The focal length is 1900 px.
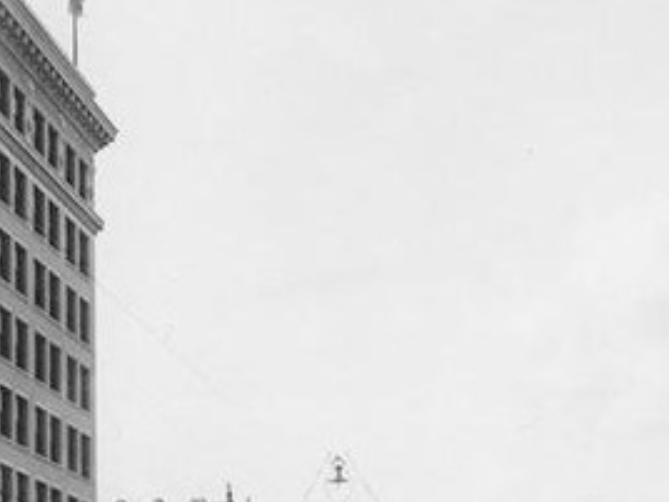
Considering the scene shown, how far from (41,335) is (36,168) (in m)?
6.26

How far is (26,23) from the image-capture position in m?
67.0

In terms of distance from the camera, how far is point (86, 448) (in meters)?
75.5

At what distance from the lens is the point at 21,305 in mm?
67302

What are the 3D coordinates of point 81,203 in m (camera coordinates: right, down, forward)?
(-10.15, -1.93, 75.87)

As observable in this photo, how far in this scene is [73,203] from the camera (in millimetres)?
74719

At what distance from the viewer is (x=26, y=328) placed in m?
68.0

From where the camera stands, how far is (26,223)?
6833 centimetres

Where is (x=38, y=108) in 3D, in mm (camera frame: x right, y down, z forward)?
(-10995, -5331, 70314)

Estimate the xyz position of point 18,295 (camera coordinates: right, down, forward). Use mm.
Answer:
(-11249, 1579, 67122)

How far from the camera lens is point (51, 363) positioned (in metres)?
71.7

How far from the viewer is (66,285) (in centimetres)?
7397

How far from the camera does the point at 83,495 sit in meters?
74.6
